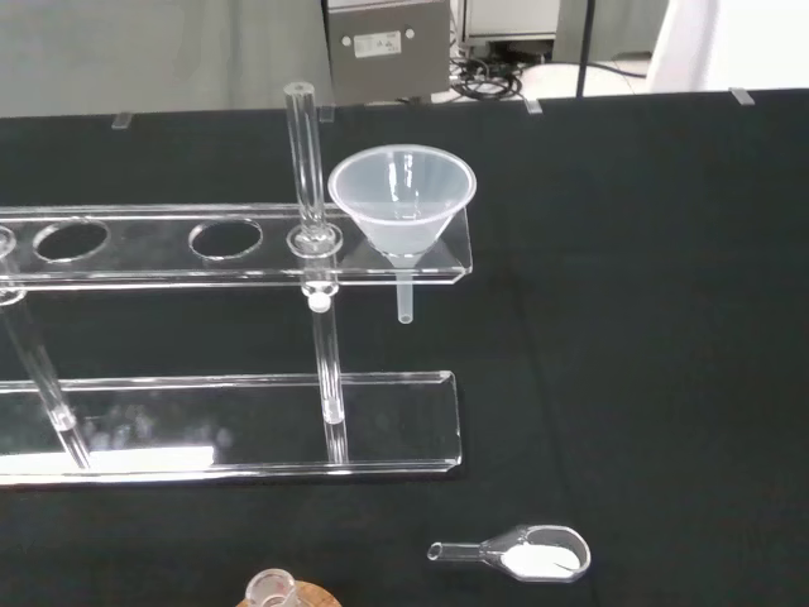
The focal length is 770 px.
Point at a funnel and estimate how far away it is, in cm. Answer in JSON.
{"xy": [403, 205], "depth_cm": 50.0}
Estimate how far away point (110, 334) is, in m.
0.692
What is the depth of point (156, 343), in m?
0.684
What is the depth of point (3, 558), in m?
0.528
